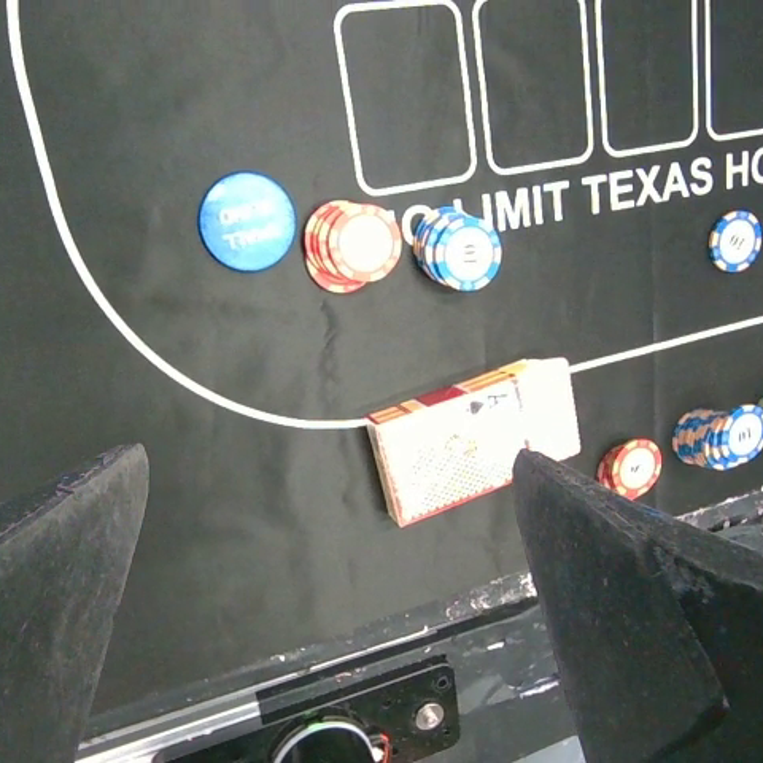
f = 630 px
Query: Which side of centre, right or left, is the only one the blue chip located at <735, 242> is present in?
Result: Right.
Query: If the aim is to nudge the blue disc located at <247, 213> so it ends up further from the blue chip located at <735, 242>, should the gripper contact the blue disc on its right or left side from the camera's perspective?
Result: Right.
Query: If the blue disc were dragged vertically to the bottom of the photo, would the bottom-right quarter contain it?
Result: No.
